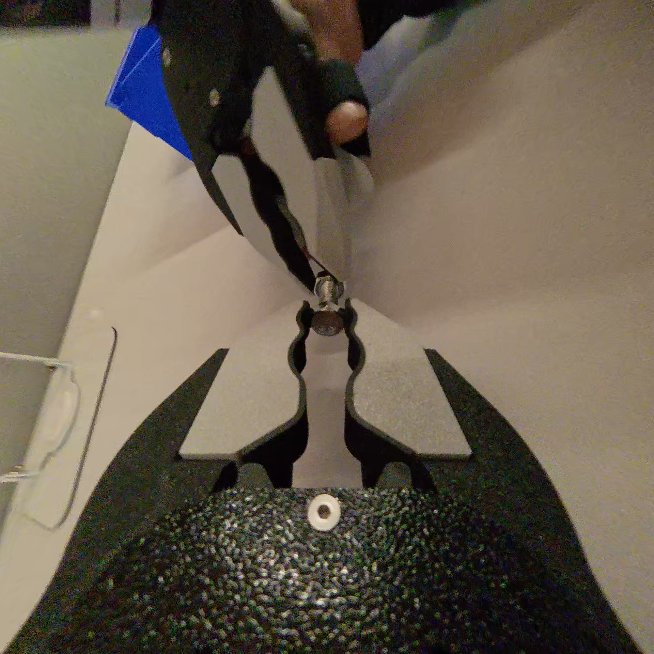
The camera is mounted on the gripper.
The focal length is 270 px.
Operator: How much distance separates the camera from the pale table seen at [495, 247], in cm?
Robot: Close to 14.2 centimeters.
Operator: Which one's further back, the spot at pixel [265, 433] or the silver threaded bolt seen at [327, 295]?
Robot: The silver threaded bolt seen at [327, 295] is further.
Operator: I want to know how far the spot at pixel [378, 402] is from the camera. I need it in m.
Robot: Looks like 0.076 meters.
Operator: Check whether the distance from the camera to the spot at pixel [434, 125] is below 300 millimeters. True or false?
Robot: true
